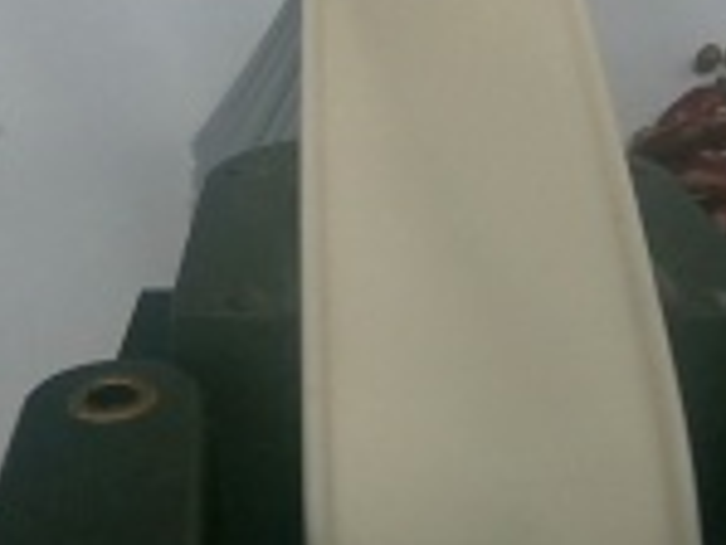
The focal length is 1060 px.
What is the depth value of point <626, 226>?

~3.1 inches

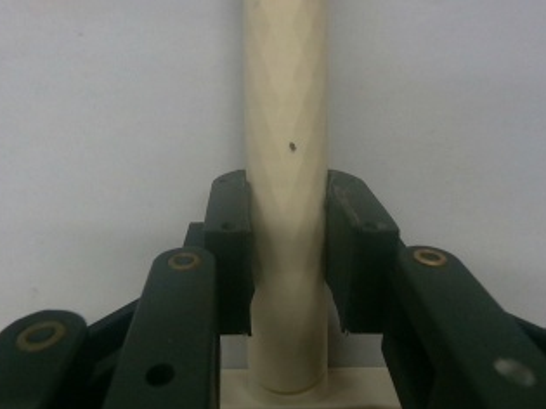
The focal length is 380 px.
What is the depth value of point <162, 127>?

~4.5 inches

